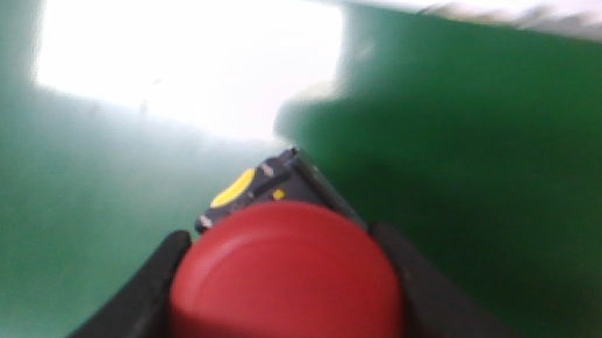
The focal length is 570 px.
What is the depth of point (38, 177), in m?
0.216
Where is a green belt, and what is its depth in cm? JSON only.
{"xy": [84, 201], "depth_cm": 21.5}
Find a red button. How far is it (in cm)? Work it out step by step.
Position in the image: (286, 306)
Edge pixels: (170, 304), (402, 304)
Apparent size = 402 - 170 = 232 px
Actual size: about 3.5 cm
Distance = focal length * actual size / apparent size = 570 * 3.5 / 232 = 8.6 cm
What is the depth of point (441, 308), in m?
0.082
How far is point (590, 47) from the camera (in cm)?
19.9
